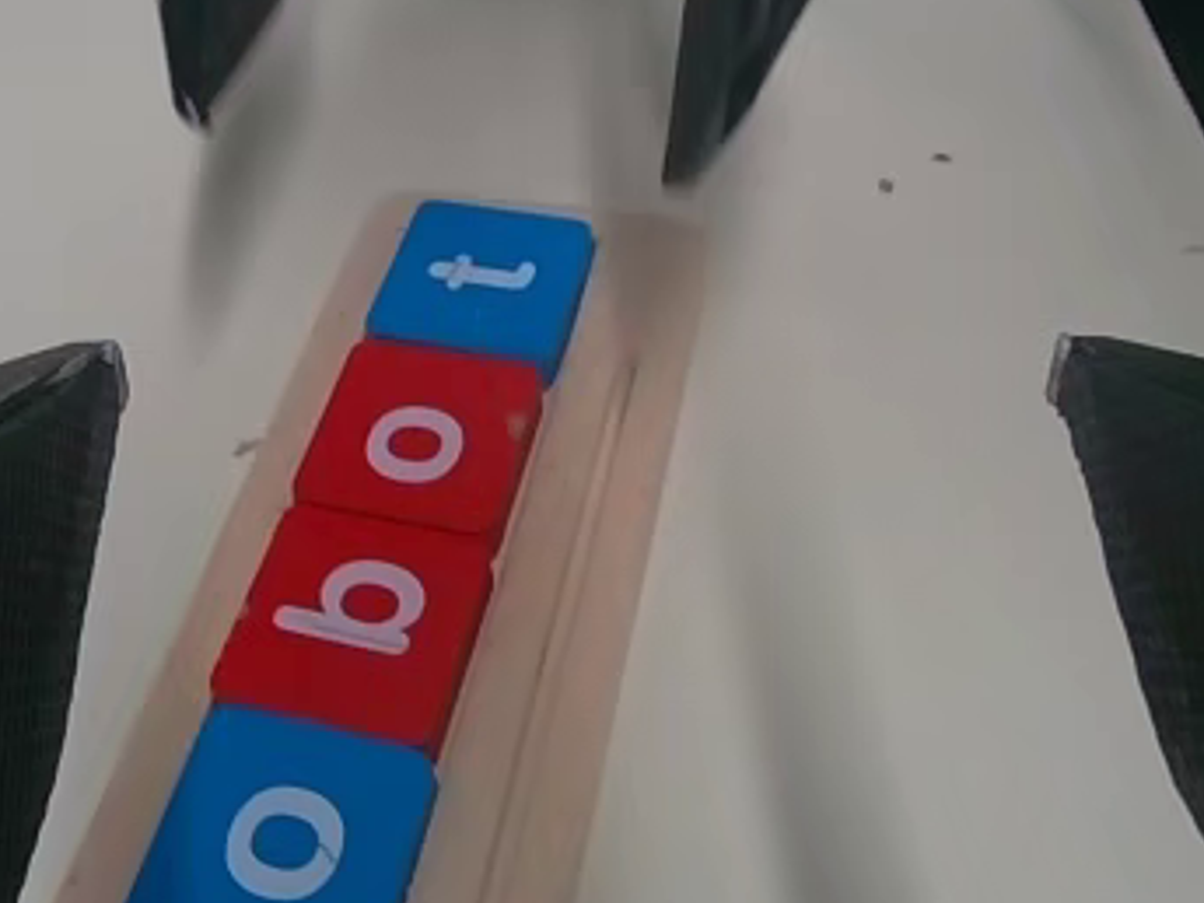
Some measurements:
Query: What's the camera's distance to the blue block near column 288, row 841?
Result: I'd say 16.2 centimeters.
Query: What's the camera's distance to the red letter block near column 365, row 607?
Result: I'd say 18.2 centimeters.
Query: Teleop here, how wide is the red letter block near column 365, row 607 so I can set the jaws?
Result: Looks like 3.0 centimeters.
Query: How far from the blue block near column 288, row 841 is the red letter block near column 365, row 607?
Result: Somewhere around 3.1 centimeters.
